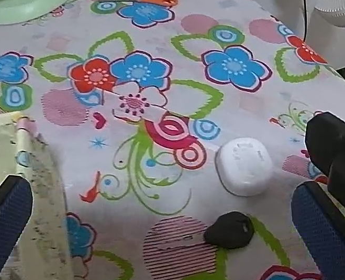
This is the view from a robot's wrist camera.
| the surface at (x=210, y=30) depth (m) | 0.418 |
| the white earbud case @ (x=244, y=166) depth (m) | 0.263 |
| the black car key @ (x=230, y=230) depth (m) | 0.241 |
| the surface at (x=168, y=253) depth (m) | 0.238 |
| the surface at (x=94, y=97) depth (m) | 0.337 |
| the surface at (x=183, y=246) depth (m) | 0.241 |
